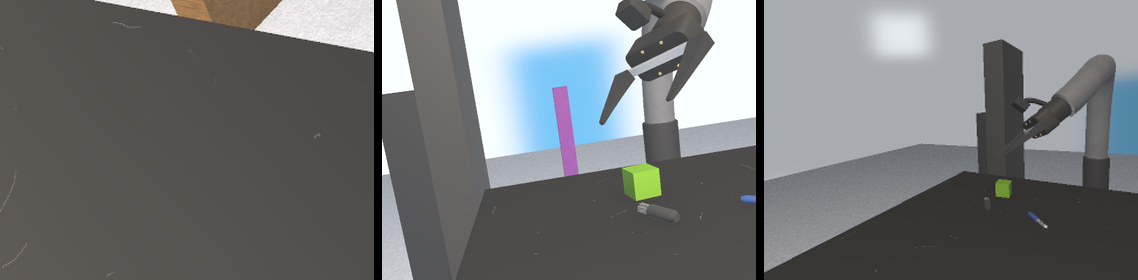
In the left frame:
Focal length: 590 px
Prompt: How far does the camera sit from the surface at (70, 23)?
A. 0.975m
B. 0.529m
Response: B. 0.529m

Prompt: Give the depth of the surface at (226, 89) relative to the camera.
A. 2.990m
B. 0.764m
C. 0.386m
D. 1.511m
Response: C. 0.386m

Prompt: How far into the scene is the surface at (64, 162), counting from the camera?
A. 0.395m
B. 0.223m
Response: A. 0.395m

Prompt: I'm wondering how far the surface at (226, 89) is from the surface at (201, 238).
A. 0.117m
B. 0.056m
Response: A. 0.117m

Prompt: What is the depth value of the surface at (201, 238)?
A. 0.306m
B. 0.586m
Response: A. 0.306m

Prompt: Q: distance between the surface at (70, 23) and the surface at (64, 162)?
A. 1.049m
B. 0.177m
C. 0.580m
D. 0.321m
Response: B. 0.177m

